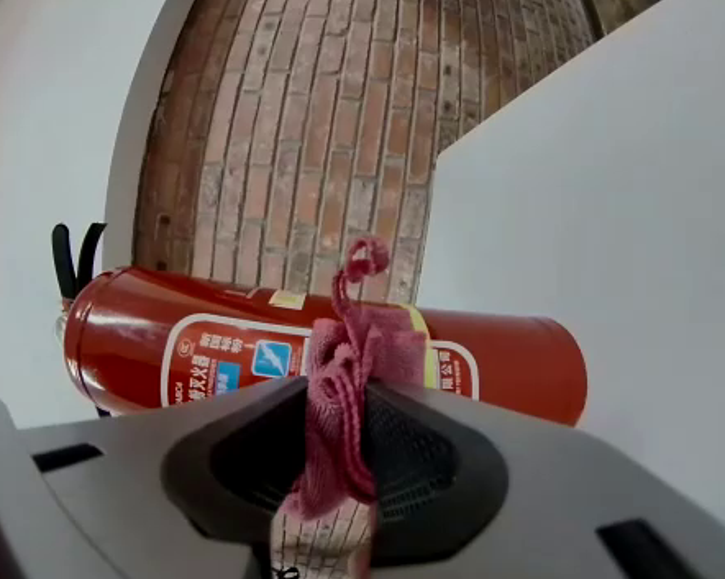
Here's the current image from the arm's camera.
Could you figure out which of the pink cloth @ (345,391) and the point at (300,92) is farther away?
the point at (300,92)
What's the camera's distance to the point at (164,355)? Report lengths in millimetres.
120mm
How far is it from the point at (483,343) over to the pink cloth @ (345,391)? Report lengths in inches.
4.4in
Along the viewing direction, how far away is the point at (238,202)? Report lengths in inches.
19.3in
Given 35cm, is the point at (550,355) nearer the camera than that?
yep
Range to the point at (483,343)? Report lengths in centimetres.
16.6cm
